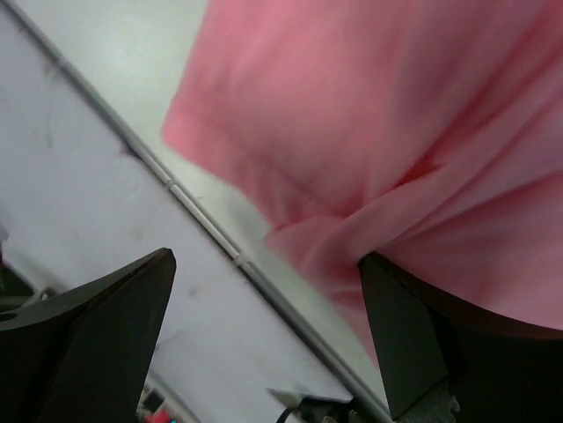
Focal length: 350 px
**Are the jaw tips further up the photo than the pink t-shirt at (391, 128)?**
No.

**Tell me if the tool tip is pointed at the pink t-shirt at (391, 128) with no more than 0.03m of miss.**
No.

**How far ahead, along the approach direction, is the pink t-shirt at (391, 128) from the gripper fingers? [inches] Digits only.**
0.7

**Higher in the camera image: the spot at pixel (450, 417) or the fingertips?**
The fingertips.

